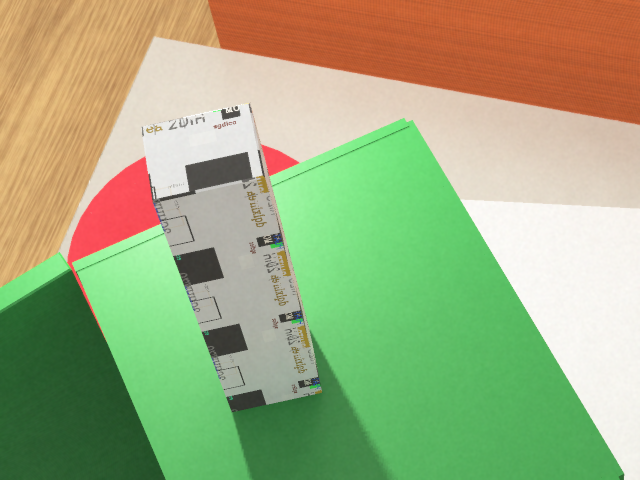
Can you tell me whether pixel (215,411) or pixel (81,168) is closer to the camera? Pixel (215,411), it seems.
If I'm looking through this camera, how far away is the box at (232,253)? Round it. 72 cm.
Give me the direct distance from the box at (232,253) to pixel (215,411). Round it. 15 cm
